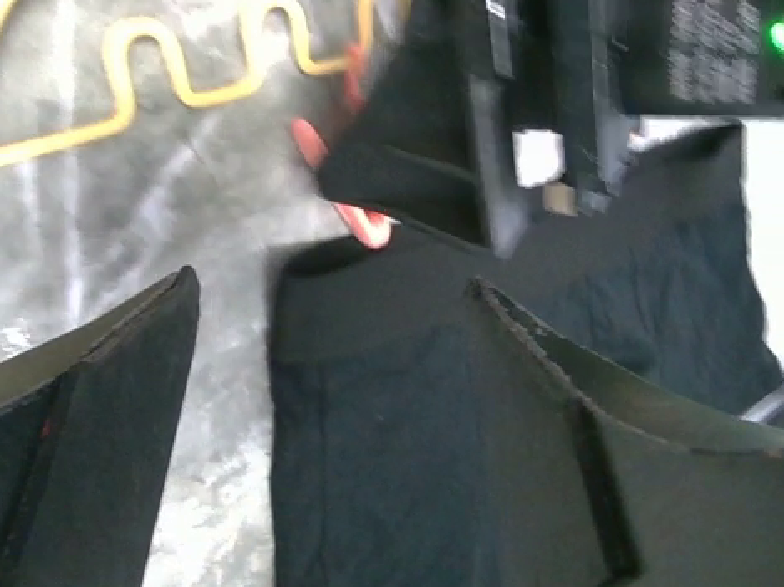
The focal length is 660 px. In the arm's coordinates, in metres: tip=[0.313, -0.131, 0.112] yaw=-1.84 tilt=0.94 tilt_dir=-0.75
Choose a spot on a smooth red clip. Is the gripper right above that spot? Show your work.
Smooth red clip: pixel (370, 228)
Where the gripper would land: (188, 240)
Offset right in the image ≈ 0.070 m
Offset up in the image ≈ 0.003 m
Image right, in the arm's axes = (cos(yaw), sin(yaw)) = (cos(-1.84), sin(-1.84)) = (-0.266, -0.964)
Image up, in the arm's axes = (-sin(yaw), cos(yaw)) = (0.964, -0.266)
Move = offset right × image right + offset up × image up = 0.070 × (-0.266, -0.964) + 0.003 × (0.964, -0.266) = (-0.016, -0.068) m
New position = tip + move = (0.313, -0.131) + (-0.016, -0.068) = (0.297, -0.199) m
Distance to move = √((-0.016)² + (-0.068)²) = 0.070 m
Lined up (within 0.02 m)? 0.070 ≥ 0.02, so no
